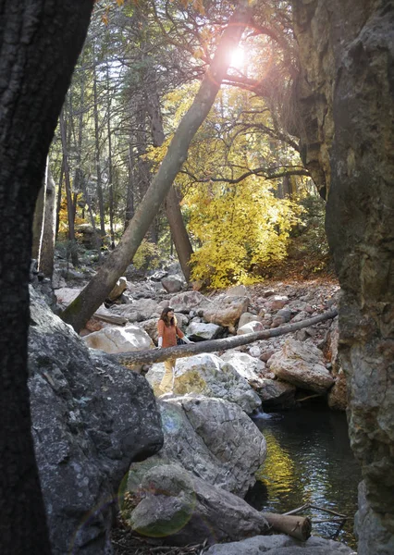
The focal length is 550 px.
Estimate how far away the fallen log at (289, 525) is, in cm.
403.1
